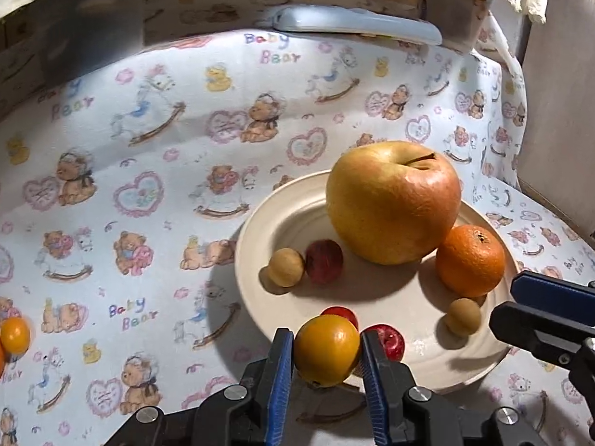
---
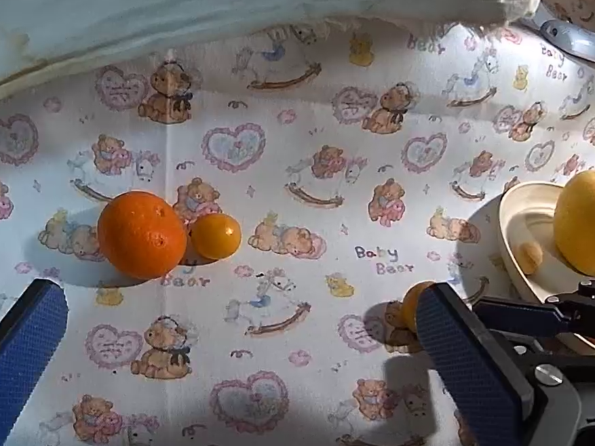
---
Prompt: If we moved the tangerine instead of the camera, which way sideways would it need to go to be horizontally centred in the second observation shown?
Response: right

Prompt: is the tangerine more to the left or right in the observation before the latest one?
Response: right

